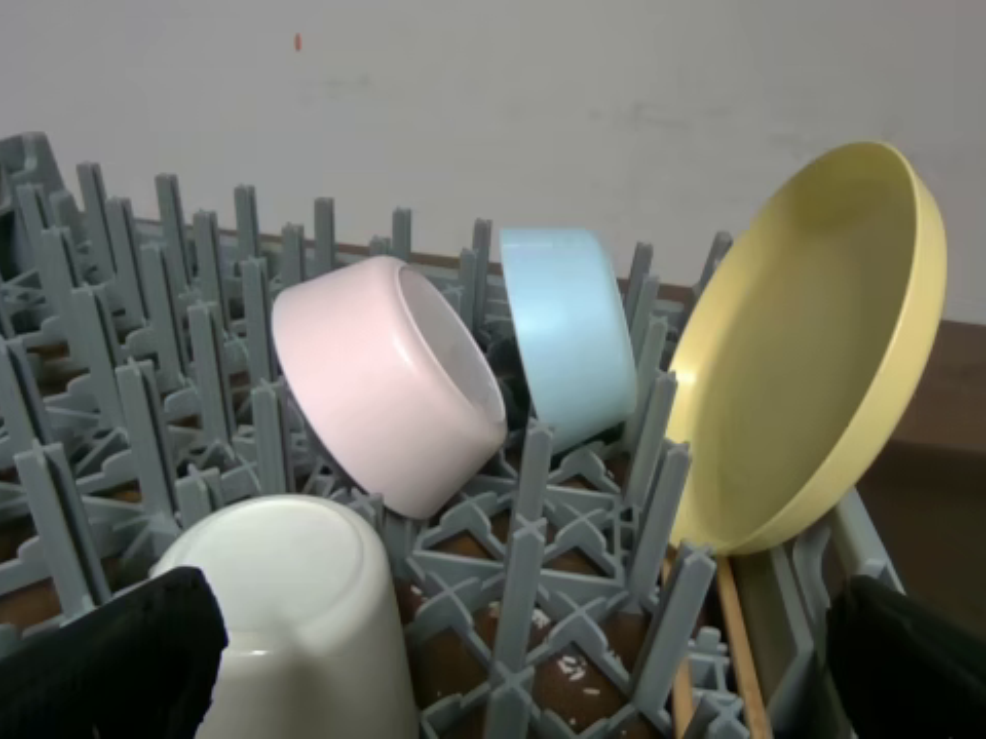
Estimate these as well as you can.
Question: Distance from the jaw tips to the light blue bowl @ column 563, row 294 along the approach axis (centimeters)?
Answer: It's 20.4 cm.

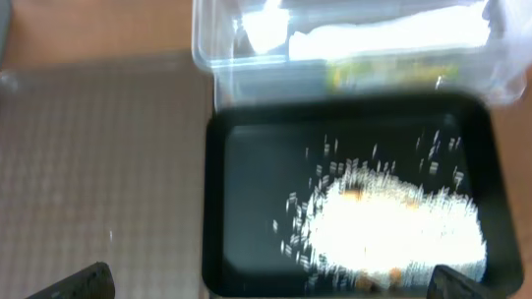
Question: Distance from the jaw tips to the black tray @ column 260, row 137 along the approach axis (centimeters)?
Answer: It's 26.7 cm.

